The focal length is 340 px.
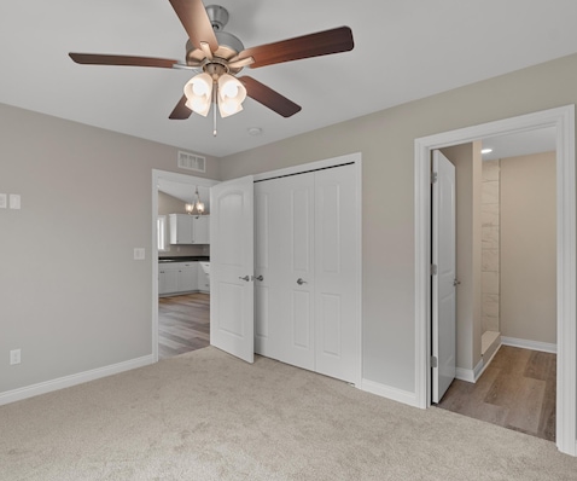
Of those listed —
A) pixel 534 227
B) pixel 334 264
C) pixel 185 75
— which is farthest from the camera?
pixel 534 227

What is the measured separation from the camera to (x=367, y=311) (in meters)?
3.10

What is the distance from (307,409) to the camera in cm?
269

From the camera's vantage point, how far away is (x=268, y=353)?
3.88m

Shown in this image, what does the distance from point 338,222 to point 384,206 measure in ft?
1.54

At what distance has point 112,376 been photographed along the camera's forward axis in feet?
10.4

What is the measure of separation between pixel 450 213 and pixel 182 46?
266 cm

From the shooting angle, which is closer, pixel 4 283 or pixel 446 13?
pixel 446 13

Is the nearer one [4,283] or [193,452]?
[193,452]

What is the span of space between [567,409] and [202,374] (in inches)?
111

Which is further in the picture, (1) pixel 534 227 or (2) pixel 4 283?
(1) pixel 534 227

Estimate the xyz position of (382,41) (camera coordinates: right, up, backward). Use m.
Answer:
(0.52, 1.13, -2.03)

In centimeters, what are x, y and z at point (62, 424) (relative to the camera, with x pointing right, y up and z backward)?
(-164, -133, -228)

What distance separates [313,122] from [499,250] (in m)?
3.23

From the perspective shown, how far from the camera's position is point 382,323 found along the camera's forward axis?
302 cm

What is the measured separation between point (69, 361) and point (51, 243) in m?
1.11

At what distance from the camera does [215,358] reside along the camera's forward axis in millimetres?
3815

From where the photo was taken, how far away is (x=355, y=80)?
247 cm

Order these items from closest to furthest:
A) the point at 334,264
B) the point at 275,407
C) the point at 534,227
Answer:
the point at 275,407 < the point at 334,264 < the point at 534,227

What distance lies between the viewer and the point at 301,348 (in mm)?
3597

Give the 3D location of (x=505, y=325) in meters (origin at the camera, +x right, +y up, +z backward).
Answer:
(2.82, -1.13, -4.78)

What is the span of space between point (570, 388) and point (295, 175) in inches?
106

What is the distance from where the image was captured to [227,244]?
4.03m
